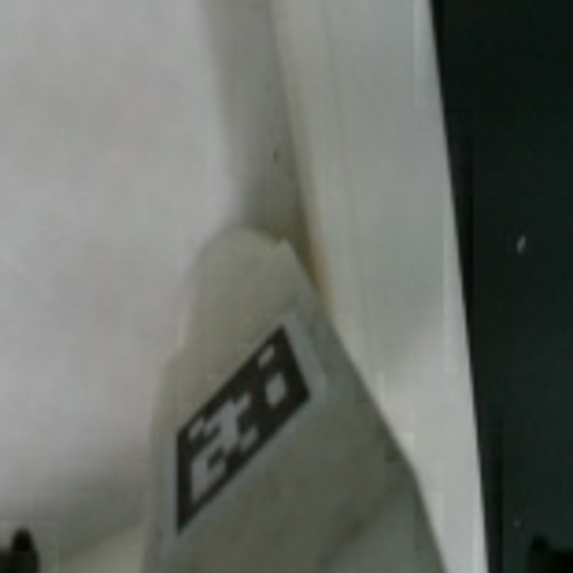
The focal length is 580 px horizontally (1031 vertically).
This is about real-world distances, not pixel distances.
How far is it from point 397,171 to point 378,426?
6.0 cm

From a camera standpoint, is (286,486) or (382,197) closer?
(286,486)

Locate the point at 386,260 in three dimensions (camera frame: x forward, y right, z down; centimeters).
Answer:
(12.3, 2.1, -0.3)

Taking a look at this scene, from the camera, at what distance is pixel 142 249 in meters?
0.139

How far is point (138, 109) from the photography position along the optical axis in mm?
135

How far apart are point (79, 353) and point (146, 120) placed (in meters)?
0.036

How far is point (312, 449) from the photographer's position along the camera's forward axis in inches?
2.75

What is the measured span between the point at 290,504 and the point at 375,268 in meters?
0.062

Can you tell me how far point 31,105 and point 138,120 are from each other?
0.024 meters

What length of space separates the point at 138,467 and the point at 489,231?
9.6 cm

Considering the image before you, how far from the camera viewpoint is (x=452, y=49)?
0.148 meters

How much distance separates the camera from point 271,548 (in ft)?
0.207

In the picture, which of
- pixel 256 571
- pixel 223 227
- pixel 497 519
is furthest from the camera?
pixel 497 519

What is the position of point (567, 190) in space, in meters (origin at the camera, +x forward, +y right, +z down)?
(0.158, 0.073, -0.014)

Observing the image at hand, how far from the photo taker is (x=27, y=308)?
0.136m

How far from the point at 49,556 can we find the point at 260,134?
0.262 feet

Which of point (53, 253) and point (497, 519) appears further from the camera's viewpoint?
point (497, 519)

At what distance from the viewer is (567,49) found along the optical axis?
153 millimetres

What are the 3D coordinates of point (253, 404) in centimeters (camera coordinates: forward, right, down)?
(8.6, -0.5, 1.0)

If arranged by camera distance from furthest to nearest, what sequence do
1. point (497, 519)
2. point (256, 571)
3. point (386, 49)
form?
point (497, 519), point (386, 49), point (256, 571)

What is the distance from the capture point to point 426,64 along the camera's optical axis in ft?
0.388

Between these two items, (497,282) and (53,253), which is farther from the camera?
(497,282)

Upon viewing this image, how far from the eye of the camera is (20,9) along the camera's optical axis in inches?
5.02
